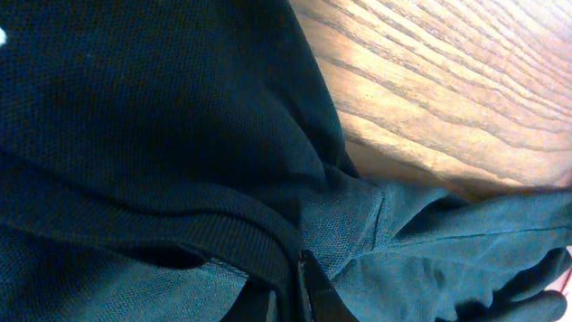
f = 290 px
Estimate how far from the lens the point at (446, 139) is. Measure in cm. Approximately 18.0 centimeters
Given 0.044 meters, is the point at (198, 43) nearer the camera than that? No
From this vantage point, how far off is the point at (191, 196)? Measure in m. Approximately 0.094 meters
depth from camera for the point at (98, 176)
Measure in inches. Approximately 3.4 inches
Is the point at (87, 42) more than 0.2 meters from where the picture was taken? No
